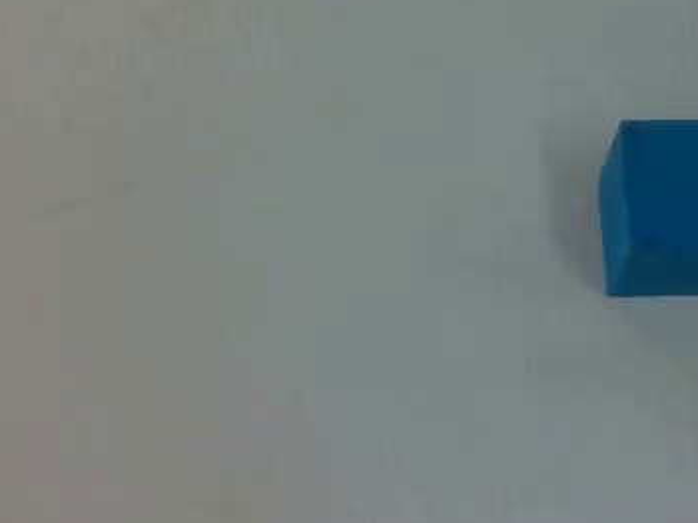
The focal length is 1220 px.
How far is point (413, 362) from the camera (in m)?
0.442
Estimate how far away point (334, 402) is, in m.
0.434
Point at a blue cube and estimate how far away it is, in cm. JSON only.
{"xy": [685, 202], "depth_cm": 41.9}
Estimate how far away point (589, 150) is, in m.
0.481
